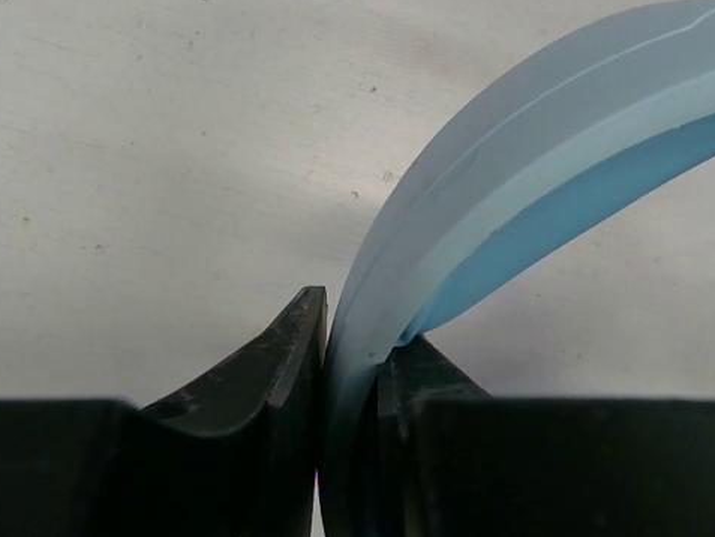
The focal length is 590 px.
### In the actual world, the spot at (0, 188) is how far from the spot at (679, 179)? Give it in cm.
Roughly 35.8 centimeters.

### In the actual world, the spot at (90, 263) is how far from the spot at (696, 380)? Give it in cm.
Roughly 33.4 centimeters.

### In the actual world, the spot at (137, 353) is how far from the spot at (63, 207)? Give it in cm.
Roughly 7.6 centimeters.

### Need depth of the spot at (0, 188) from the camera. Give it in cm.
It's 27.1 centimeters away.

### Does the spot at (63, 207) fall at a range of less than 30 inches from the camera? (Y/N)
Y

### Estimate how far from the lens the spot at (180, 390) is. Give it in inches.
Approximately 3.4 inches.

